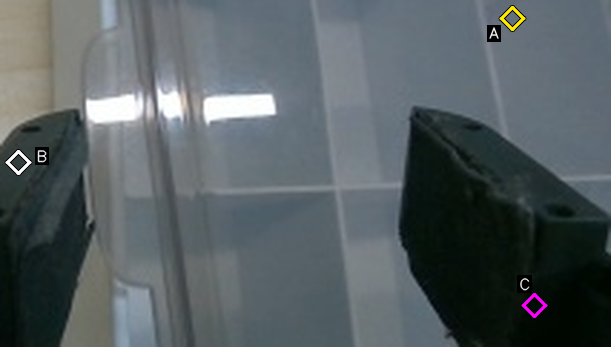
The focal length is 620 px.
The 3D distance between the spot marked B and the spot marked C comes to 66 millimeters.
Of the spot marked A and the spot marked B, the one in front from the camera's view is the spot marked B.
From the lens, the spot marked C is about 79 millimeters away.
